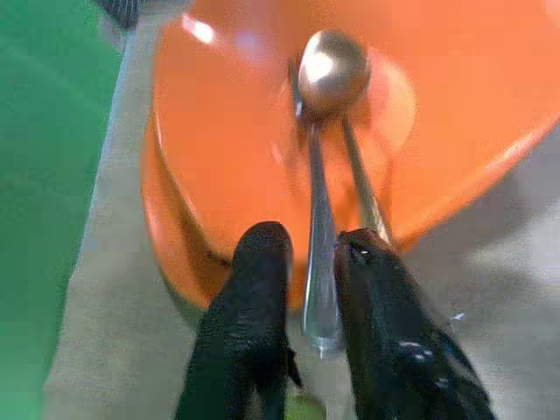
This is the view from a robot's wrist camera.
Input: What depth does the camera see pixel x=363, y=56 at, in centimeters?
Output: That's 19.1 centimeters.
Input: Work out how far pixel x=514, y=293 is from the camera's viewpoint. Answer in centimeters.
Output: Pixel x=514, y=293 sits about 18.1 centimeters away.
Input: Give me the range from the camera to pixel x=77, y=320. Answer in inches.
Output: Maybe 11.0 inches.
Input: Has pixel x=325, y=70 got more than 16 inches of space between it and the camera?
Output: no
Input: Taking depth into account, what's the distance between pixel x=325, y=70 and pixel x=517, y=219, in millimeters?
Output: Around 129 millimeters.
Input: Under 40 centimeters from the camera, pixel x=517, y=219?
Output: yes
